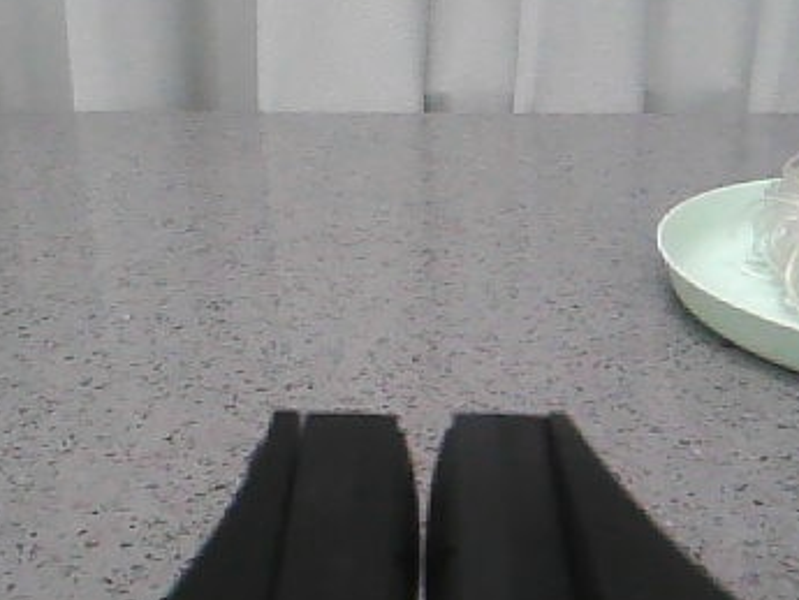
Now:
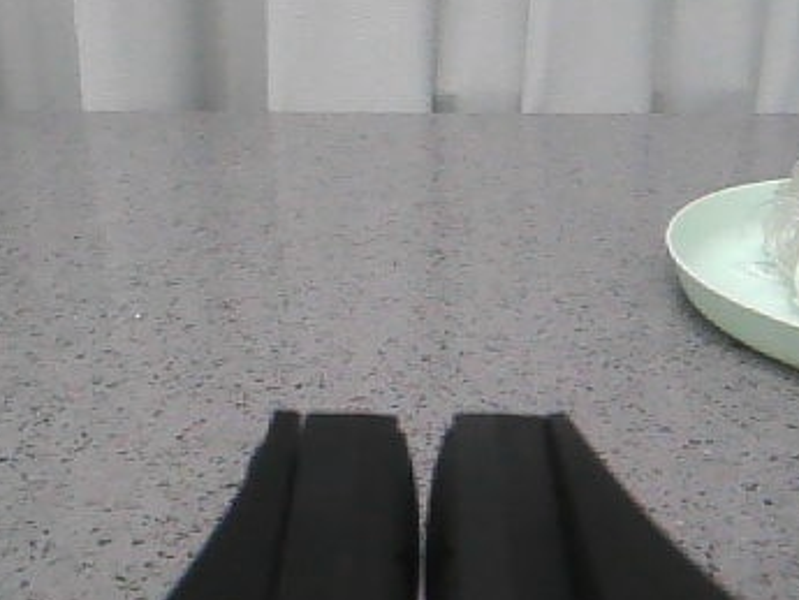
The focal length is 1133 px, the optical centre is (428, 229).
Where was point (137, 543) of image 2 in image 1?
[125, 545]
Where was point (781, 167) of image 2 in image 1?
[772, 167]
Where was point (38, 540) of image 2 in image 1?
[25, 543]
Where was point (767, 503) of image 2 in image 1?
[757, 503]
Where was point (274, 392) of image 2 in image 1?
[264, 393]
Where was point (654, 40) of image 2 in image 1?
[645, 40]
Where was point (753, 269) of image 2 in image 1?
[744, 269]
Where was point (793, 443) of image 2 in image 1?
[783, 443]
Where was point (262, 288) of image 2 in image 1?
[252, 289]
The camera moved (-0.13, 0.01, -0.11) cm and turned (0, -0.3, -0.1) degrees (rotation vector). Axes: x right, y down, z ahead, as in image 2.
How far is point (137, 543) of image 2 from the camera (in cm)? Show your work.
Same point in image 1: (125, 545)
Lens distortion: small
Corrected for the turn = (125, 545) rotated by (0, 0.3, 0.1) degrees = (131, 544)
Disparity in x = 131 − 137 = -6 px, too small to triangulate
Depth ≈ 28.3 cm
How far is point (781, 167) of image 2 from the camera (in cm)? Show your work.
Same point in image 1: (772, 167)
Lens distortion: small
Corrected for the turn = (772, 167) rotated by (0, 0.3, 0.1) degrees = (779, 168)
Disparity in x = 779 − 781 = -2 px, too small to triangulate
Depth ≈ 60.0 cm
